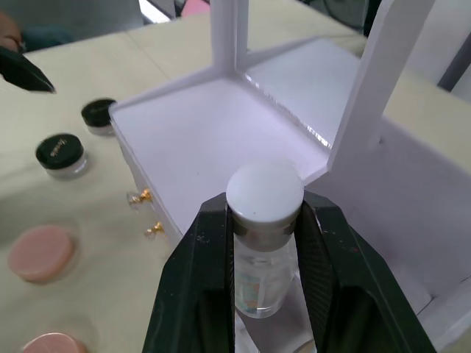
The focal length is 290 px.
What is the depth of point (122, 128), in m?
0.235
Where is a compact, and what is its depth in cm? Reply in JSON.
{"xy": [59, 154], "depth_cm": 34.4}
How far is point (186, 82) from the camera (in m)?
0.268
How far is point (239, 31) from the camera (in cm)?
25.7
